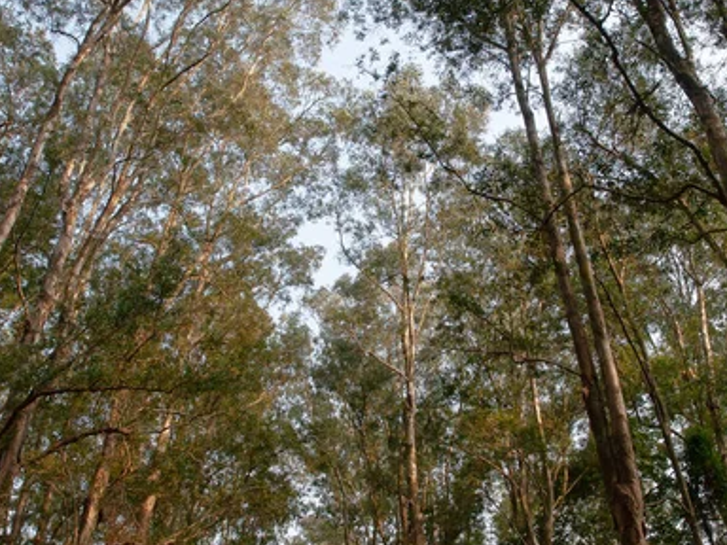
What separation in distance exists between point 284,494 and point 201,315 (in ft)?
12.1

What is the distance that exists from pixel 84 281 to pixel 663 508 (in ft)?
43.9

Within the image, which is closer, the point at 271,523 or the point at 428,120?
the point at 428,120

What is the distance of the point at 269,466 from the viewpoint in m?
13.5

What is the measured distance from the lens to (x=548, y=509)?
1118cm

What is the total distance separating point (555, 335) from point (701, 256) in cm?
426

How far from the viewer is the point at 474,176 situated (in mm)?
9324

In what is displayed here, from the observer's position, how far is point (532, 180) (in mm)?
8807

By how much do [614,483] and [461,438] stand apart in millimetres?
8199

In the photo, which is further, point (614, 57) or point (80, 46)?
point (80, 46)

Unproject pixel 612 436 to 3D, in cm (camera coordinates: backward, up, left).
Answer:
(-585, -154, -235)

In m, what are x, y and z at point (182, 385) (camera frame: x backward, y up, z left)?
(-7.93, -1.41, 2.25)

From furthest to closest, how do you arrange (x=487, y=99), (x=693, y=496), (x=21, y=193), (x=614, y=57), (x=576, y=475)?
1. (x=576, y=475)
2. (x=693, y=496)
3. (x=487, y=99)
4. (x=21, y=193)
5. (x=614, y=57)

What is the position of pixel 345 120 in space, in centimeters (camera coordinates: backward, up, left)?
(-1528, 370, 42)

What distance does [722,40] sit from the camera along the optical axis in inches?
344

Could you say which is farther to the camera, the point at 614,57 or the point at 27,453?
the point at 27,453

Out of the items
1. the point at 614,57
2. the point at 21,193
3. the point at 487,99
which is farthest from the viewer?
the point at 487,99

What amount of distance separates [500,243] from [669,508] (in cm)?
764

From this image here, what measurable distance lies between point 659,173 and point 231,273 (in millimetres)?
8038

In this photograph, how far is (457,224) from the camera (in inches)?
608

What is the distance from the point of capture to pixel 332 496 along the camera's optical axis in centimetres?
1712

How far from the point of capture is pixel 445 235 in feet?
51.1

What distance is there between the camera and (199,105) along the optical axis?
13079 mm
